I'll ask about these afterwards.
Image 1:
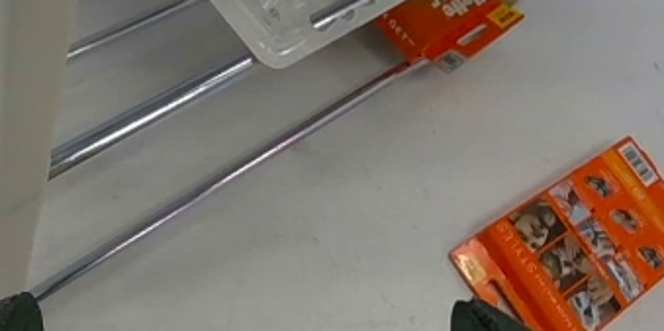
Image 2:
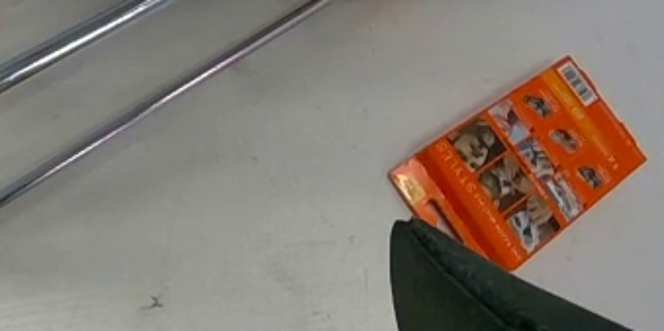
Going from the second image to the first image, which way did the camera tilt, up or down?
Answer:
Up.
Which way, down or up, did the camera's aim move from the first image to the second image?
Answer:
Down.
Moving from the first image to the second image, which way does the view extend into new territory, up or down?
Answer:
Down.
